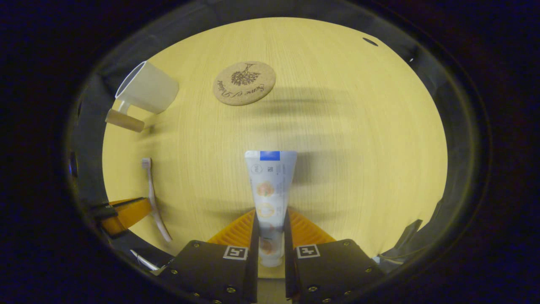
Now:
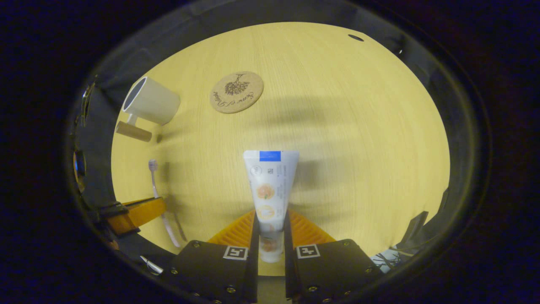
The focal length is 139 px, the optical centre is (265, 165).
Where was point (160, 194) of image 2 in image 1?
[152, 190]
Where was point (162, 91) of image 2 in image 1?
[162, 78]
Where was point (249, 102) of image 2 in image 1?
[259, 95]
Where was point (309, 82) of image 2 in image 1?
[322, 79]
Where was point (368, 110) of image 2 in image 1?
[378, 113]
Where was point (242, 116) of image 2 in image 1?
[249, 108]
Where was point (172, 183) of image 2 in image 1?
[166, 179]
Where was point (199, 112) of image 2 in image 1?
[200, 102]
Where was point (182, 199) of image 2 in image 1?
[176, 197]
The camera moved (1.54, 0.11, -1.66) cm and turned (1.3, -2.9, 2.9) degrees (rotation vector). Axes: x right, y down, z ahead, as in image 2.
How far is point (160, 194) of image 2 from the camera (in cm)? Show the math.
Same point in image 1: (152, 190)
Lens distortion: too large to triangulate
Estimated depth: about 20.8 cm
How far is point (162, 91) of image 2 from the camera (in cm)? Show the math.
Same point in image 1: (162, 78)
Lens distortion: too large to triangulate
Estimated depth: about 15.3 cm
